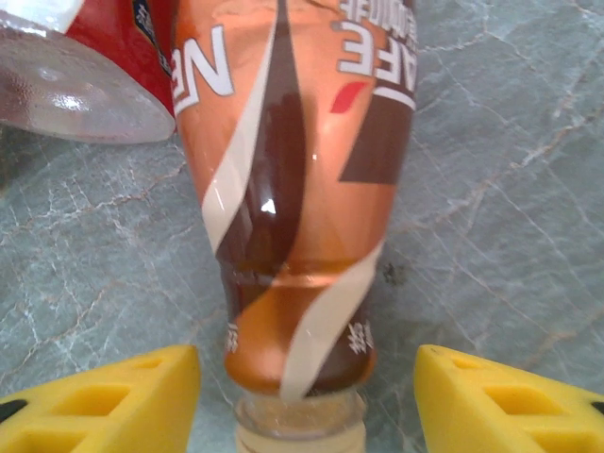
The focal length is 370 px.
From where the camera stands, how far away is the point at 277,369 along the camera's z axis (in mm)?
74

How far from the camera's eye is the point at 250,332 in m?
0.08

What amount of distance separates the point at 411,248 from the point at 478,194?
0.03 meters

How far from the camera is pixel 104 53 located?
7.5 centimetres

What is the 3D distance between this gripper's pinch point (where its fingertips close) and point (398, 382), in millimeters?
33

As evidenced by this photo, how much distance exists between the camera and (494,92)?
11.6 cm

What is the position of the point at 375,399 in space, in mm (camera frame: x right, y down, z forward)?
(20, 52, 108)

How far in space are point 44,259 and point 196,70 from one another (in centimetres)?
9.9

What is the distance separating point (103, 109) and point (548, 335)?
0.14 metres

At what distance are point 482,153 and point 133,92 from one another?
101mm

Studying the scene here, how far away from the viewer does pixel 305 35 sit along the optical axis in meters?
0.07

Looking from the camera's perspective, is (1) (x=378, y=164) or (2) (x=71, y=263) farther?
(2) (x=71, y=263)

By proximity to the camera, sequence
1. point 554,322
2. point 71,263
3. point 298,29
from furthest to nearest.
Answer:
point 71,263 → point 554,322 → point 298,29

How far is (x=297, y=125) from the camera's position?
6.6 centimetres

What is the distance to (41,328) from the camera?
0.404 ft

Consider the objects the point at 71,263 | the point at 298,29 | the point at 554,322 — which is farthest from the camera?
the point at 71,263

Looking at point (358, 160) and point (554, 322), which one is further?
point (554, 322)

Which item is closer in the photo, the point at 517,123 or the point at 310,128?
the point at 310,128

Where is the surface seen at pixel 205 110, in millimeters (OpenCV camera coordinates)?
(-19, -21, 70)

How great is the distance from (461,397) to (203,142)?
6.8cm

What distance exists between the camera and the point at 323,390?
0.245 ft

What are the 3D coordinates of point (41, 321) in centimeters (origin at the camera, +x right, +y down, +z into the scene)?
(-8.9, 3.3, 12.3)

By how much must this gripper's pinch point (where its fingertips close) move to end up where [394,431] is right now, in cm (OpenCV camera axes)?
(2.5, 2.5, 1.3)

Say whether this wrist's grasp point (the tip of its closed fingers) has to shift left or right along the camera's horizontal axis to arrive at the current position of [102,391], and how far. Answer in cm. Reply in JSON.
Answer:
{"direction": "left", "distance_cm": 4.0}

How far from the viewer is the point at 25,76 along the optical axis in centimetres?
8.7

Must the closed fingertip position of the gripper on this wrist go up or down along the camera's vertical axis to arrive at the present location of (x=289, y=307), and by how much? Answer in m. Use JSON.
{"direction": "up", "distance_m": 0.019}
